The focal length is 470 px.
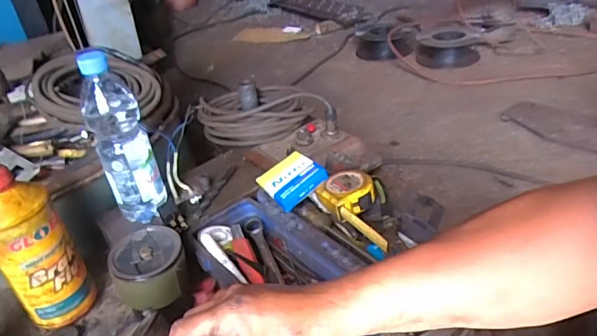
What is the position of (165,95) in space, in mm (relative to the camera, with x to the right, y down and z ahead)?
(-247, -134, 867)

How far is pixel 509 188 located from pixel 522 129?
282 mm

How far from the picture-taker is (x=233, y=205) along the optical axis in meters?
0.682

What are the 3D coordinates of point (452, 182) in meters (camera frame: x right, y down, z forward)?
(0.406, 0.039, 1.234)

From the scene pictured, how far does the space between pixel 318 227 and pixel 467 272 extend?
292mm

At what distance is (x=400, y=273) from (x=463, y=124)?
48.84 inches

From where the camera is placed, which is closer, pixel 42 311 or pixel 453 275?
pixel 453 275

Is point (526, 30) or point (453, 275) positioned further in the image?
point (526, 30)

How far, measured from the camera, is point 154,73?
2.855ft

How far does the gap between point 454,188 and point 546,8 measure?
1.333 metres

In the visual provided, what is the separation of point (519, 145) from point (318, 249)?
99.3 centimetres

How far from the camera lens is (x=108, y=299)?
644 millimetres

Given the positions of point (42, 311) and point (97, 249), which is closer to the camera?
point (42, 311)

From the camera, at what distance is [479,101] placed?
1.597 metres

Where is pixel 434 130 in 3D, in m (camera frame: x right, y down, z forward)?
(0.437, -0.122, 1.507)

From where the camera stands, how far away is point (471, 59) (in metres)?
1.819

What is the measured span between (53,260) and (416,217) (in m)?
0.454

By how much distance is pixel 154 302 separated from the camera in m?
0.542

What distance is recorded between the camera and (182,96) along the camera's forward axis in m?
1.803

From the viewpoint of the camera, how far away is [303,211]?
2.145 ft

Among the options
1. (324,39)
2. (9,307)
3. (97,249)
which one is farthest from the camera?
(324,39)

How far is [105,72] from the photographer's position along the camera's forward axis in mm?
560

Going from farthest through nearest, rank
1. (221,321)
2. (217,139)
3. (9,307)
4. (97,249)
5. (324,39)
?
(324,39), (217,139), (97,249), (9,307), (221,321)
